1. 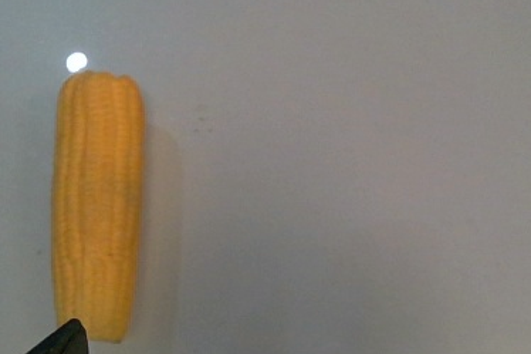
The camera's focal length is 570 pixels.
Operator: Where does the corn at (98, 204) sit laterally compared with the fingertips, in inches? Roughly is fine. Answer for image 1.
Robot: 4 in to the left
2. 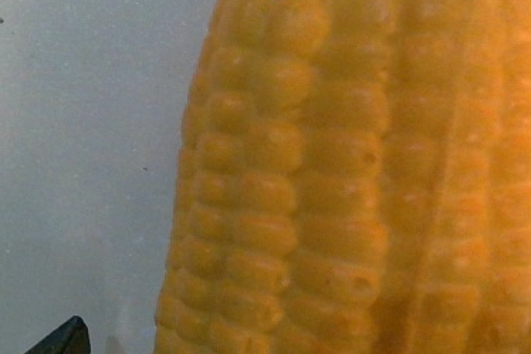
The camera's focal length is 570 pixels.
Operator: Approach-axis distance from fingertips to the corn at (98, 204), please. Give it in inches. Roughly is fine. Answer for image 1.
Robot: 7 in
